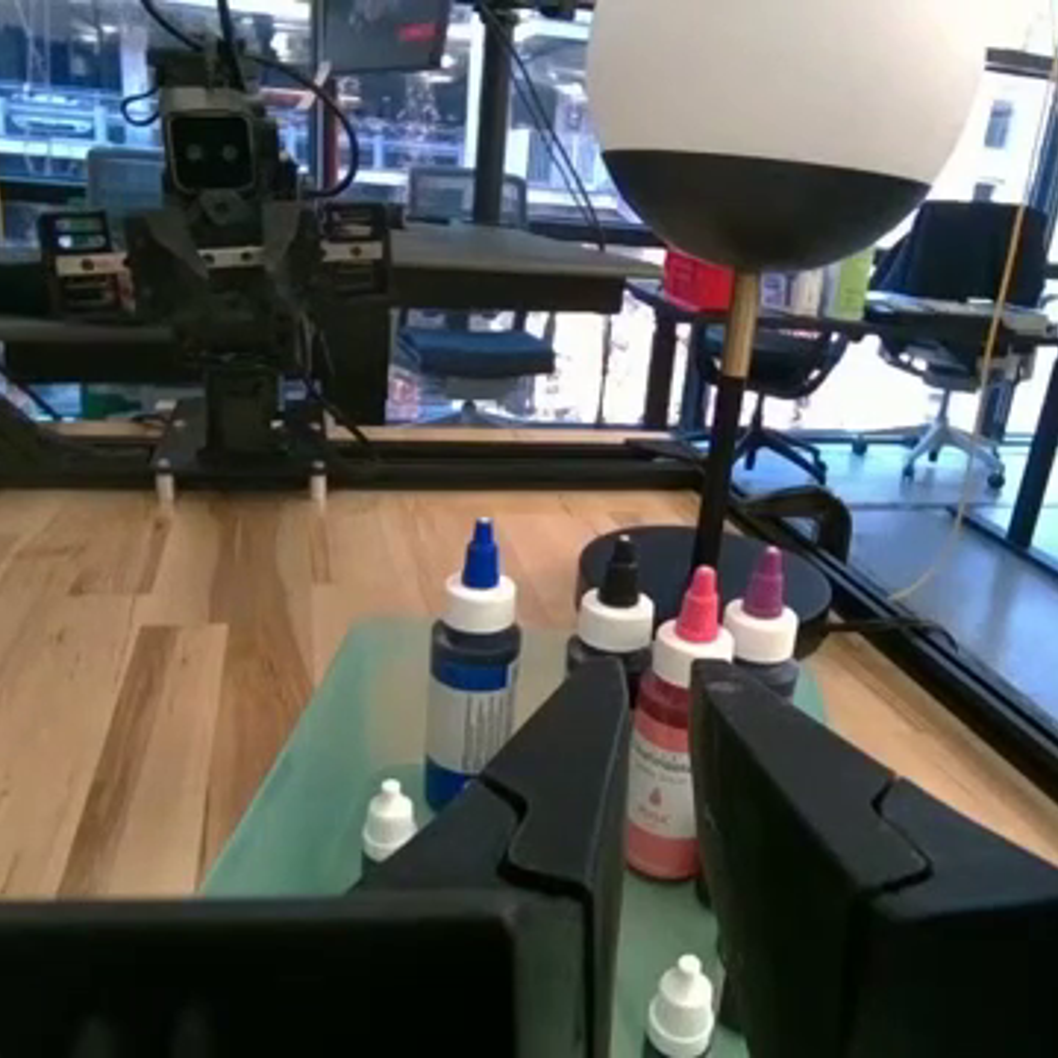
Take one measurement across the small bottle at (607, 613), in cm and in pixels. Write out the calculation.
Actual size ≈ 2.8 cm
Endpoints: (579, 605), (653, 626)
Apparent size = sqrt((653 - 579)^2 + (626 - 605)^2) = 77 px
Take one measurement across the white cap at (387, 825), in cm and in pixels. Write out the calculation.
Actual size ≈ 2.4 cm
Endpoints: (371, 859), (404, 793)
Apparent size = sqrt((404 - 371)^2 + (859 - 793)^2) = 74 px
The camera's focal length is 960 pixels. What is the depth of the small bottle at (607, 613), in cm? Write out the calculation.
Depth = focal length * actual size / apparent size = 960 * 2.8 / 77 = 34.9 cm
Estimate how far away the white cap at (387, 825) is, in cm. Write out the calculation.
Depth = focal length * actual size / apparent size = 960 * 2.4 / 74 = 31.1 cm
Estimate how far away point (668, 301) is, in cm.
243.1
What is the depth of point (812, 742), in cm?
8.2
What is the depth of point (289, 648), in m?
0.499
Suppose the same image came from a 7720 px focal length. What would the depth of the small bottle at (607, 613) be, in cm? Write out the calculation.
Depth = focal length * actual size / apparent size = 7720 * 2.8 / 77 = 280.7 cm
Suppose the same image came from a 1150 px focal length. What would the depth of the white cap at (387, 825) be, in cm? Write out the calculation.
Depth = focal length * actual size / apparent size = 1150 * 2.4 / 74 = 37.3 cm
